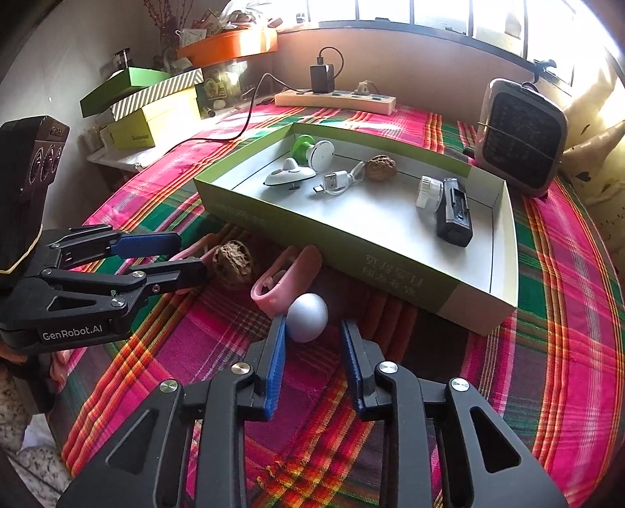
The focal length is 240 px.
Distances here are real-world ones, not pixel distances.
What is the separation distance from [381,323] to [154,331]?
0.477 feet

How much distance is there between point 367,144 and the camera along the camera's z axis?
0.219 metres

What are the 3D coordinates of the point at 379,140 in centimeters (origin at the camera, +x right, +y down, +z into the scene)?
(6.8, -12.1, 21.0)

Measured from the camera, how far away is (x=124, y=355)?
0.120 m

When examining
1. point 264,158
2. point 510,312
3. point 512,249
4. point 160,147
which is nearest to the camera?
point 510,312

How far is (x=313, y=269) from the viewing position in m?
0.141

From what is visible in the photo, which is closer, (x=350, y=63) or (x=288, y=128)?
(x=288, y=128)

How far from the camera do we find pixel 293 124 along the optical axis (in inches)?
9.81

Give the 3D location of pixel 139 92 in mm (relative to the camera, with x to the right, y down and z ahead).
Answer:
(-332, -331, 286)

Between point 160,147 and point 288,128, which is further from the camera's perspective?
point 160,147

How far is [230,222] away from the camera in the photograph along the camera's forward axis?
0.626 ft

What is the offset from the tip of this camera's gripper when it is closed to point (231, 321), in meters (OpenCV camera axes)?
(-0.049, -0.001, 0.007)

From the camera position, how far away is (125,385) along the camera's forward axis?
0.347ft

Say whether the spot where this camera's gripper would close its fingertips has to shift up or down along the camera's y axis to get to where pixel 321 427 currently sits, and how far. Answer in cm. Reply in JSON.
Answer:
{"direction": "down", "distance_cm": 4.3}

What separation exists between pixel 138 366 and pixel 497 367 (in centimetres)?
22.3

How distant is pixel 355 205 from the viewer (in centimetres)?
19.2

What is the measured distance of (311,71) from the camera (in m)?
0.380

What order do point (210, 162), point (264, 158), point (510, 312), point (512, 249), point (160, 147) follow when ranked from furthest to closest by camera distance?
point (160, 147)
point (210, 162)
point (264, 158)
point (512, 249)
point (510, 312)

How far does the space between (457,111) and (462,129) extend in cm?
11.0

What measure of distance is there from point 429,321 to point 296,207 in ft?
0.436

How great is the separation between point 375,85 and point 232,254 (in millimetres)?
584

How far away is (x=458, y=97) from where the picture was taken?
1.227 ft

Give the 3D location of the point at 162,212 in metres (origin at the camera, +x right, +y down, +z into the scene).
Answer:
(-0.158, -0.053, 0.218)

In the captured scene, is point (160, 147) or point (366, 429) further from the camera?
point (160, 147)

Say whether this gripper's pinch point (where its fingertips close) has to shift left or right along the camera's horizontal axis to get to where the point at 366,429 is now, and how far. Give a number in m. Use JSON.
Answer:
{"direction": "right", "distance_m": 0.026}

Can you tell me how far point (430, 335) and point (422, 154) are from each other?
0.549 feet

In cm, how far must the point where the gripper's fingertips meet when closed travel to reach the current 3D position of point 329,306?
1.8
